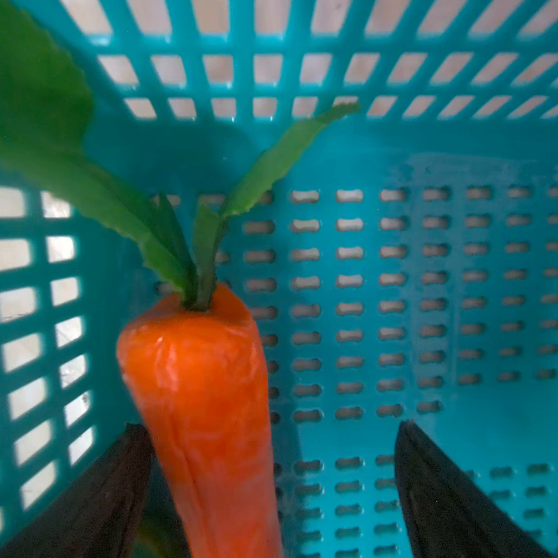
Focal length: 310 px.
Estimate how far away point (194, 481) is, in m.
0.074
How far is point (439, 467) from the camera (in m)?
0.074
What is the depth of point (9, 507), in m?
0.069
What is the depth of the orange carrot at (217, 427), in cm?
7.5
